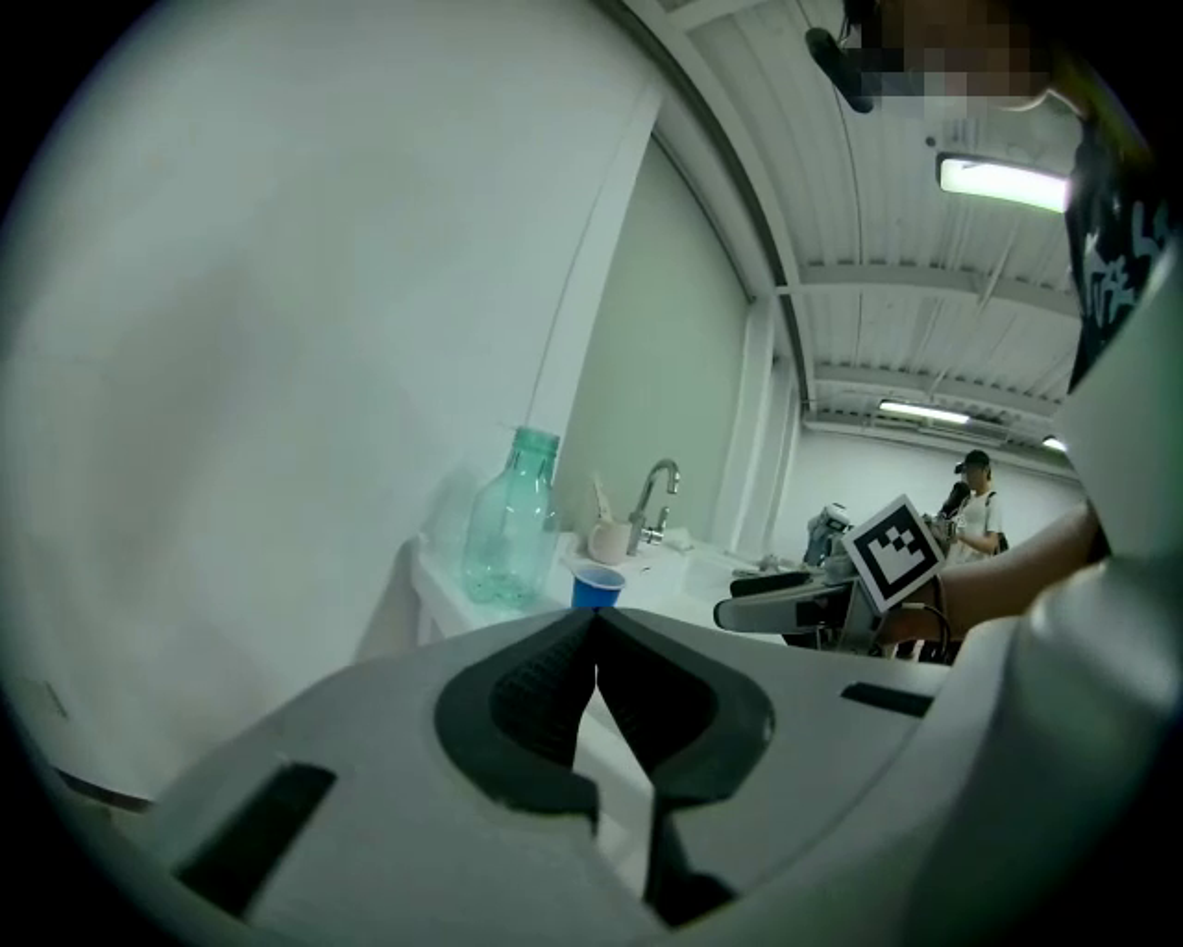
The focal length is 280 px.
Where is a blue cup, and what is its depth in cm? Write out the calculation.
Position in the image: (594, 587)
Opposite edges: (573, 584), (622, 588)
Apparent size = sqrt((622 - 573)^2 + (588 - 584)^2) = 49 px
Actual size ≈ 6.3 cm
Distance = focal length * actual size / apparent size = 280 * 6.3 / 49 = 36.0 cm
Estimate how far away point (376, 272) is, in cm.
27.3
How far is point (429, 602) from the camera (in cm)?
31.4
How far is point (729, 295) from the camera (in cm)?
152.3
